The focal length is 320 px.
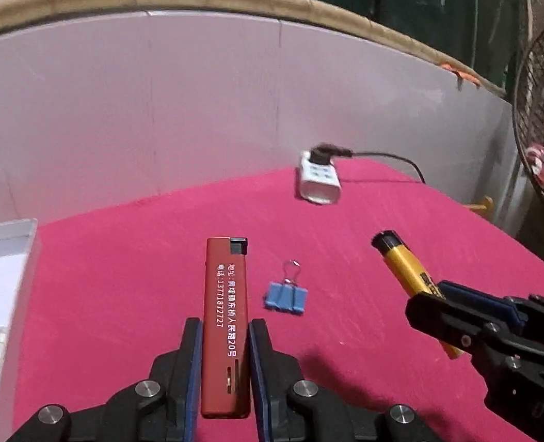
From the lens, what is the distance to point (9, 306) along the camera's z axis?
0.208 meters

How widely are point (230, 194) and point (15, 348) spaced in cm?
32.6

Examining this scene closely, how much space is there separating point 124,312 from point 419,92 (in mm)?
777

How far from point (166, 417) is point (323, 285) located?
24.0cm

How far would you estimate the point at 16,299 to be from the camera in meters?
0.180

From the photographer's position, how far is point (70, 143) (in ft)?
1.038

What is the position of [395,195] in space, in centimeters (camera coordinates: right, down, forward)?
(20.0, -4.4, 48.5)

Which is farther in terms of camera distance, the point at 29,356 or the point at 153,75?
the point at 153,75

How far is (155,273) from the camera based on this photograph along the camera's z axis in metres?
0.280

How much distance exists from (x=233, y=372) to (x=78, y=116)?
1.137 feet

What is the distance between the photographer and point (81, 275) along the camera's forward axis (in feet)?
0.858

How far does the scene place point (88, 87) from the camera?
0.988 ft

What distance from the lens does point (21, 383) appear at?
153 millimetres

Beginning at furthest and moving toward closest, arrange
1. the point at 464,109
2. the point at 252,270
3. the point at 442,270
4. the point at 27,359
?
the point at 464,109 → the point at 442,270 → the point at 252,270 → the point at 27,359

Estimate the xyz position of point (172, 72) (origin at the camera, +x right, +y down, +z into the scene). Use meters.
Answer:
(-0.117, -0.191, 0.356)

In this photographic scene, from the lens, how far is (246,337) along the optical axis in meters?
0.107

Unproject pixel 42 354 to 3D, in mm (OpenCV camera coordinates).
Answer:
(-172, 100, 179)

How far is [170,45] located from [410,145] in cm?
63.0

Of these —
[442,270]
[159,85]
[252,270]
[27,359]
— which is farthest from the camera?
[159,85]

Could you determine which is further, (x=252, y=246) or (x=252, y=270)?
(x=252, y=246)

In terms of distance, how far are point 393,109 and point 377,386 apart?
0.608 meters

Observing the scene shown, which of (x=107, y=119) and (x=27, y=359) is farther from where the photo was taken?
(x=107, y=119)

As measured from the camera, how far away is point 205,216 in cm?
37.5
